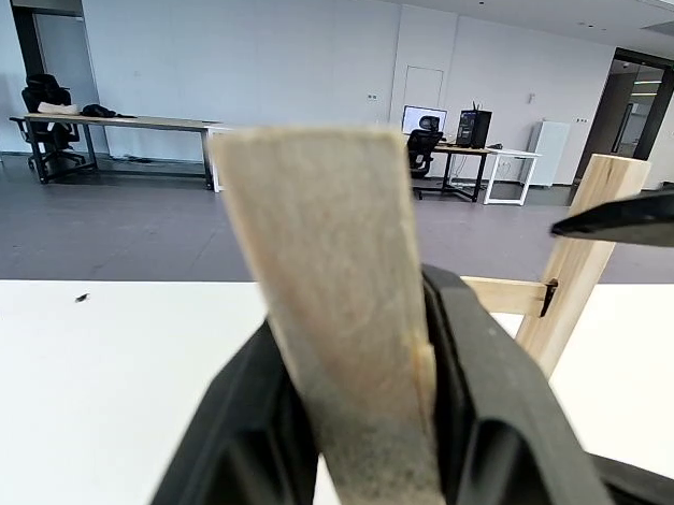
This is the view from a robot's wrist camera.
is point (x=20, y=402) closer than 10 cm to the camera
no

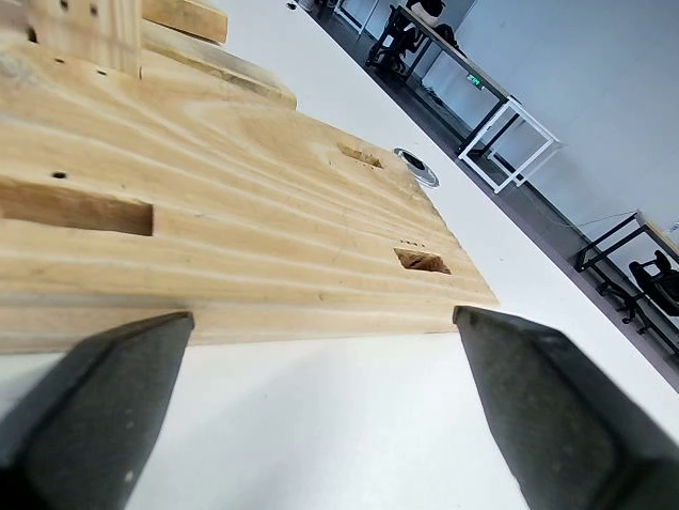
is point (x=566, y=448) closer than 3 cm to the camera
no

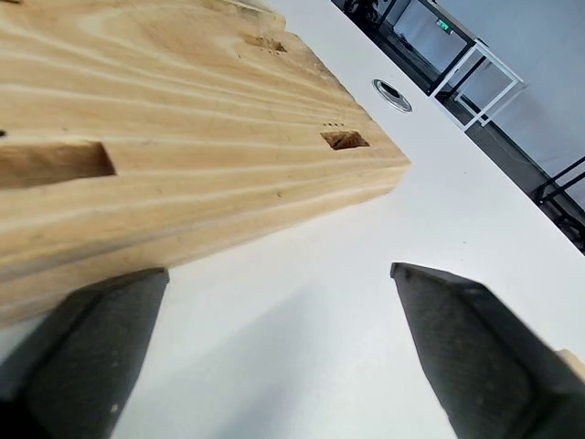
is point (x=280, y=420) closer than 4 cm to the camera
no

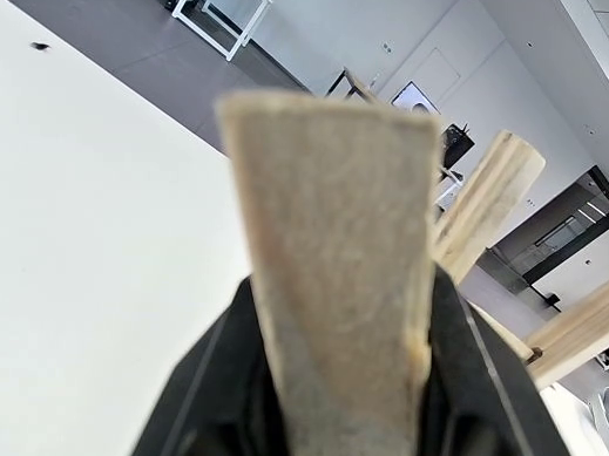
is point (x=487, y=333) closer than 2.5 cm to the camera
no

